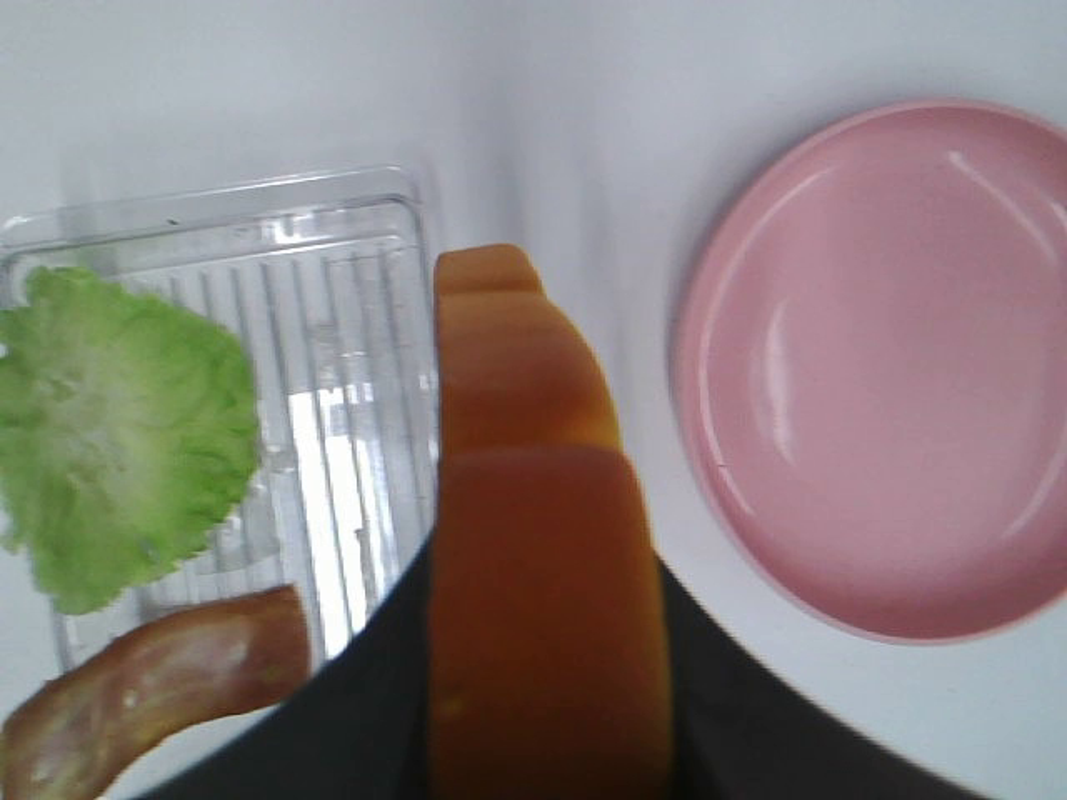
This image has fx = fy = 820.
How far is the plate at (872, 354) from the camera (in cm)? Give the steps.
Actual span ≈ 19.9 cm
Edges: (870, 112), (870, 634)
Span in the image = 634 - 112 = 522 px
Depth = focal length × actual span / span in the image = 820 × 19.9 / 522 = 31.3 cm
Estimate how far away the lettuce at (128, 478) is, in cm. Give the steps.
Actual span ≈ 10.6 cm
Edges: (128, 292), (128, 585)
Span in the image = 585 - 292 = 293 px
Depth = focal length × actual span / span in the image = 820 × 10.6 / 293 = 29.7 cm
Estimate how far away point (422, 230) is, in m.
0.321
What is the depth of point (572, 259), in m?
0.328
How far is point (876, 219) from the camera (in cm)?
33.6
